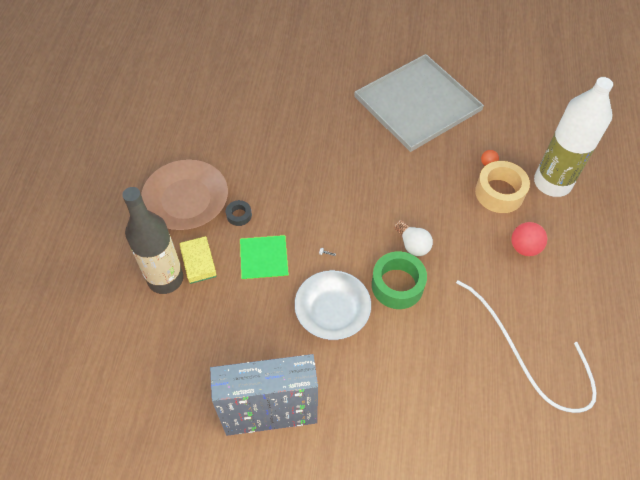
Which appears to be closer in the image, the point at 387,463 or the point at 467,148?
the point at 387,463

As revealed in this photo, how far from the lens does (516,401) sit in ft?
4.06

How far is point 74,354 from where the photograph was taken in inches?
50.27

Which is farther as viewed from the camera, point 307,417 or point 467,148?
point 467,148

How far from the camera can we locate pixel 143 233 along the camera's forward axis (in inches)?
46.11

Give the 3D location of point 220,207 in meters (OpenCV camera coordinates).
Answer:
(-0.218, -0.071, 1.436)

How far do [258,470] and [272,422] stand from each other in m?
0.09

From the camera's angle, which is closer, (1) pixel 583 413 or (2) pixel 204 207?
(1) pixel 583 413

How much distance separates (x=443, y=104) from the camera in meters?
1.63

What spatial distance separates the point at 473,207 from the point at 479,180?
0.06 meters

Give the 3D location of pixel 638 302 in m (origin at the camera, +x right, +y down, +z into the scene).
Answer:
(0.656, 0.129, 1.348)

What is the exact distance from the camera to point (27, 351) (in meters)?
1.28

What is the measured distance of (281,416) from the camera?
45.00 inches

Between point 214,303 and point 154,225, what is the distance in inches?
9.35

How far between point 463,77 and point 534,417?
0.88 metres

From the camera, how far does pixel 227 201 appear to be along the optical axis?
1.47 metres

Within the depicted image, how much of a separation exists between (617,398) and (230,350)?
74.6 cm

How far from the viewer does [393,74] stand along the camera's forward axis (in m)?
1.67

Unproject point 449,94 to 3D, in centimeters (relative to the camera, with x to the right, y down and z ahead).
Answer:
(32.6, -36.6, 164.5)

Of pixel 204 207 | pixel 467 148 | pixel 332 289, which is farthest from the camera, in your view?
pixel 467 148

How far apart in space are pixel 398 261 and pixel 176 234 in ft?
1.58

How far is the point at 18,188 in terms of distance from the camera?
4.867 feet

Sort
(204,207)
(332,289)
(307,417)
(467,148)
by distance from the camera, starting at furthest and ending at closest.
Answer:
(467,148) → (204,207) → (332,289) → (307,417)
